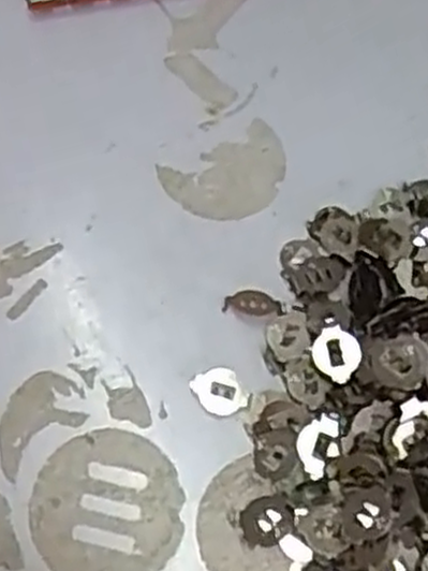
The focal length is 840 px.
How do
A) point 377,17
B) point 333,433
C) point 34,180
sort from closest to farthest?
1. point 333,433
2. point 34,180
3. point 377,17

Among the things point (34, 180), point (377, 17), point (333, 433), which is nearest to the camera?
point (333, 433)

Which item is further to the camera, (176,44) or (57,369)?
(176,44)

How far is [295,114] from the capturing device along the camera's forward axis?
364 mm

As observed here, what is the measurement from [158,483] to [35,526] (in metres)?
0.046

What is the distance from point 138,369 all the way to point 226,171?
9.3 cm

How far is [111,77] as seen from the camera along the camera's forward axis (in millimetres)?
362

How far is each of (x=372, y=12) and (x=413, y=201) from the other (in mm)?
94

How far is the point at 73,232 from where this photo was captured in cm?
33.8

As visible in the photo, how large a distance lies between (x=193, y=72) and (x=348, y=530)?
0.197m

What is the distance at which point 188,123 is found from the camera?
1.170ft

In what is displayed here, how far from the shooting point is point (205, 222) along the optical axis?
1.141 feet

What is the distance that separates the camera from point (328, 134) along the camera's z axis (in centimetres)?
36.4

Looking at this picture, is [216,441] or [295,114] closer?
[216,441]

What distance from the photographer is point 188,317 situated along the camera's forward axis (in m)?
0.332

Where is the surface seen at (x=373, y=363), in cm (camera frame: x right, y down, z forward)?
(5.7, 2.8, 31.1)

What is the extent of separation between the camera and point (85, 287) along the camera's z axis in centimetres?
33.3

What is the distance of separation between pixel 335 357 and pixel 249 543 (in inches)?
2.86

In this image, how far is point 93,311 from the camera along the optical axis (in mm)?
329

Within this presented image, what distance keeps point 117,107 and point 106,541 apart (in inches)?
6.90

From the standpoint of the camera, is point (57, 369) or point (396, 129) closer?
point (57, 369)

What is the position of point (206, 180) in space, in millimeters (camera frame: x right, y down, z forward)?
(-3, -44, 353)

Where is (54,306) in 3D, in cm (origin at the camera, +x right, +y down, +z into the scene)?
(-6.3, 0.8, 32.9)
